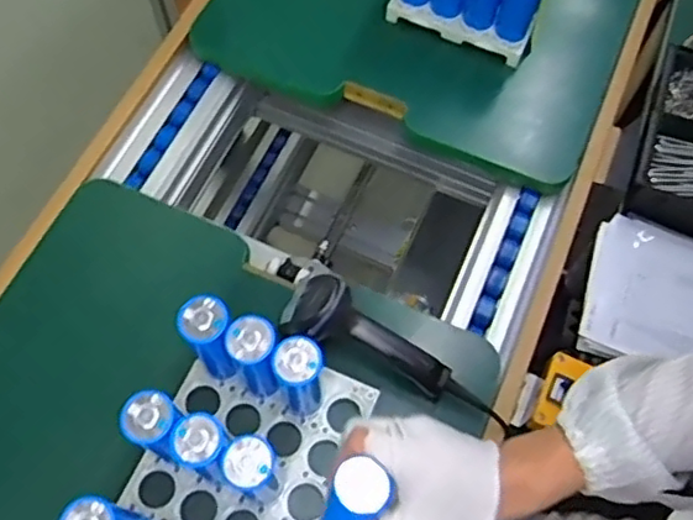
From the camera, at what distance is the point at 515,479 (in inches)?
20.39

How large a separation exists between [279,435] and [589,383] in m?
0.31

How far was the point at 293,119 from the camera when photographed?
102.9 centimetres

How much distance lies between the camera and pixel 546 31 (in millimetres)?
1000

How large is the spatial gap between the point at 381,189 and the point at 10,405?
80.6 cm

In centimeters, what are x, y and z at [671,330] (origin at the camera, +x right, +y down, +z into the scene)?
(35.3, 7.6, 77.9)

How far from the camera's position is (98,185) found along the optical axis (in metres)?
0.81

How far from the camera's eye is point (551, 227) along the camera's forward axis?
86.6 centimetres

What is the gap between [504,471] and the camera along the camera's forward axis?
1.722ft

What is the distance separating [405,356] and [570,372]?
0.18 meters

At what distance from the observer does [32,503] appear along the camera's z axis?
0.75 meters

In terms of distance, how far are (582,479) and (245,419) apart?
32.6 cm

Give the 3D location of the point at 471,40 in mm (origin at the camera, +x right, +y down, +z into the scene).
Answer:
(155, -273, 887)

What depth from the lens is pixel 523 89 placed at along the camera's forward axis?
88.1cm

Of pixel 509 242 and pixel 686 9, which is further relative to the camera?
pixel 686 9

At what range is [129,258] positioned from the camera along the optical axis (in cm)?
80.6

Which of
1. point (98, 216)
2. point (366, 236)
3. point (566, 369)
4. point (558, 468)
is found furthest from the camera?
point (366, 236)

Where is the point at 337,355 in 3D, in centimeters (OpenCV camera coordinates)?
(-0.8, 9.4, 72.6)

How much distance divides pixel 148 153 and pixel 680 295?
63.3 centimetres

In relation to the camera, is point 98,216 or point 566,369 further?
point 98,216

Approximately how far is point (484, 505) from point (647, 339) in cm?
37.6

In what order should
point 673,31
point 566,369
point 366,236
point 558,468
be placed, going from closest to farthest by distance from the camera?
point 558,468 → point 566,369 → point 673,31 → point 366,236

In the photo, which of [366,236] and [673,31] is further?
[366,236]
